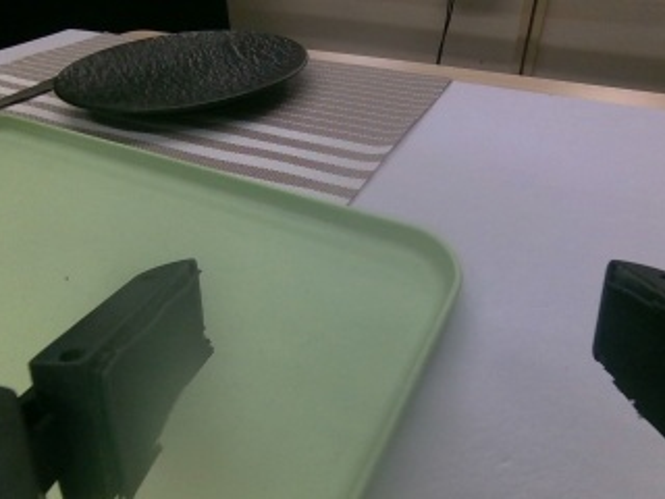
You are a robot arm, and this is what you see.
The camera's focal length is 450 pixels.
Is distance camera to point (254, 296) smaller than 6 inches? No
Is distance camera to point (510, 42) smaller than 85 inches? Yes
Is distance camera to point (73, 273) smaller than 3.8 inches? No
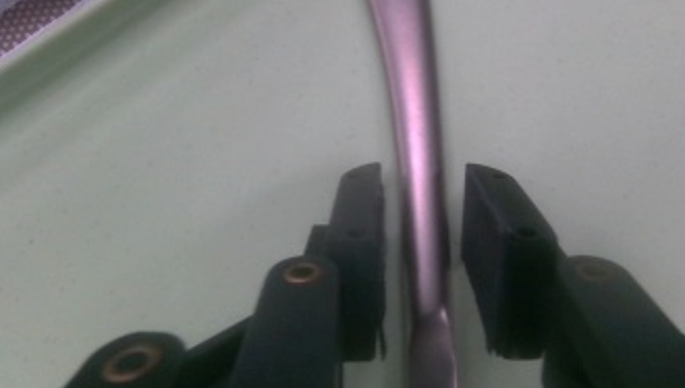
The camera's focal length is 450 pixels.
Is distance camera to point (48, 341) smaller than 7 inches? Yes
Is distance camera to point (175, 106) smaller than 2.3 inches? No
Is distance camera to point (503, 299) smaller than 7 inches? Yes
